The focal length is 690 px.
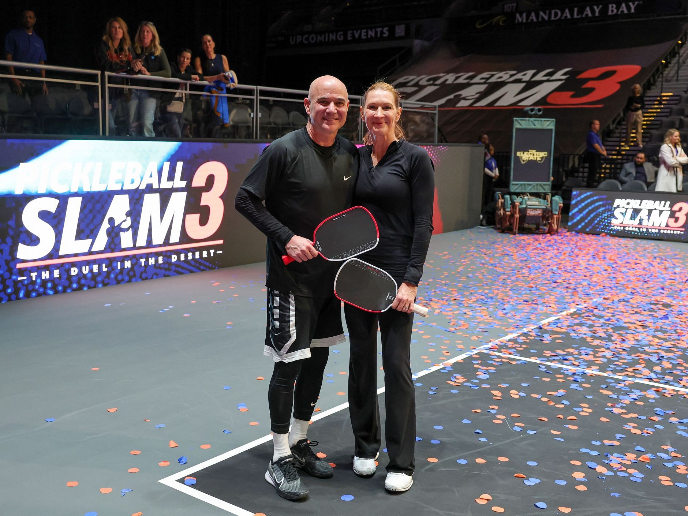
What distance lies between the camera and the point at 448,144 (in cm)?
1292

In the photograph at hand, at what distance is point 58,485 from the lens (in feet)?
10.7

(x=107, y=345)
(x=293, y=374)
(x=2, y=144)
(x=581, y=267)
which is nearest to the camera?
(x=293, y=374)

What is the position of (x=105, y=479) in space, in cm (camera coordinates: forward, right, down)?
(332, -115, 107)

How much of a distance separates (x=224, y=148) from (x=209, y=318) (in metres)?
3.10

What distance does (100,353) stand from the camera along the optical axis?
5.35 m

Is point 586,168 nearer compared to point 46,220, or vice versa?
point 46,220

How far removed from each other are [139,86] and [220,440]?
5.39m

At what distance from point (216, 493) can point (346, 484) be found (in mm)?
619

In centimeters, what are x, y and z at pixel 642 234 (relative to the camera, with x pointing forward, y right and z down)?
(1257, 546, -44)

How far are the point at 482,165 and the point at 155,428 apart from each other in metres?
11.1

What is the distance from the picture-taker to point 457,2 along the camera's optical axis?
85.6 ft

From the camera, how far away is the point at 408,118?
39.2 ft

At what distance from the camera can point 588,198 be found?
13336 mm

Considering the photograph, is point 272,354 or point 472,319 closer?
point 272,354

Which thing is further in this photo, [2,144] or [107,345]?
[2,144]

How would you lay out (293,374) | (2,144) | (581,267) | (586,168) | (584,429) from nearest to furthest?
(293,374) < (584,429) < (2,144) < (581,267) < (586,168)

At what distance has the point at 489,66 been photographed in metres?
23.4

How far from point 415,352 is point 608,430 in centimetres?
183

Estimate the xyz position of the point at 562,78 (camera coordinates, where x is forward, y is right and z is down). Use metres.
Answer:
(20.93, 6.65, -5.45)

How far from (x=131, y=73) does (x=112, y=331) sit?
11.1 ft

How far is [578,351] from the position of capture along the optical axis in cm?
569

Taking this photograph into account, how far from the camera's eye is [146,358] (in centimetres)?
524
